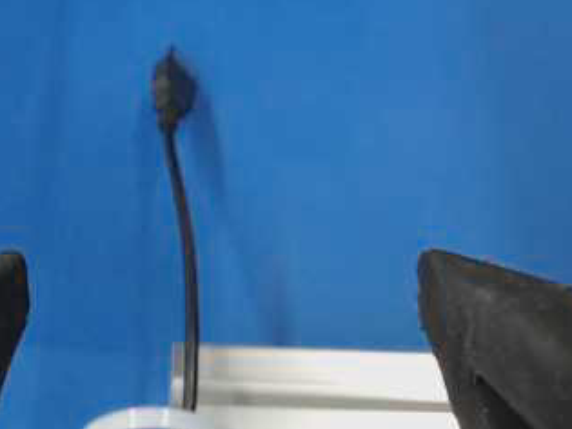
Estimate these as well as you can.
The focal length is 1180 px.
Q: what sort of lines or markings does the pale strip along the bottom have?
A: it has straight ridges running along its length.
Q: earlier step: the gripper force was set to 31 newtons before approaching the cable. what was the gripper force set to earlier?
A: 31 newtons
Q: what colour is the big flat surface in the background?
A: it's blue.
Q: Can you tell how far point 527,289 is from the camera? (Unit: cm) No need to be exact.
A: roughly 13 centimetres
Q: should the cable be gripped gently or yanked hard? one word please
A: gently
